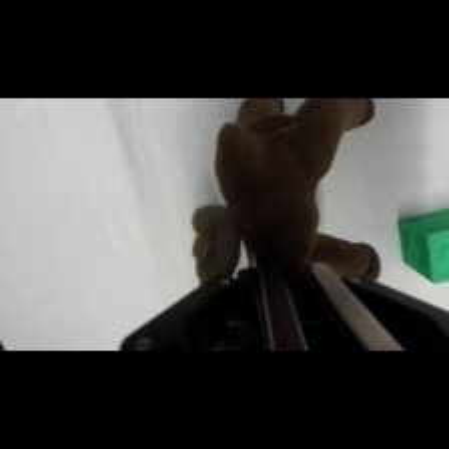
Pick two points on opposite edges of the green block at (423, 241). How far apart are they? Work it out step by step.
True size ≈ 6.2 cm
Edge pixels: (423, 217), (423, 275)
Apparent size = 275 - 217 = 58 px
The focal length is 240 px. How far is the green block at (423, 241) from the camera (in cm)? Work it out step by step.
Distance from the camera = focal length * true size / apparent size = 240 * 6.2 / 58 = 25.7 cm
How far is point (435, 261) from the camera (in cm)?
24.1
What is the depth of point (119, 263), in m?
0.325
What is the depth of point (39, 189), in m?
0.305
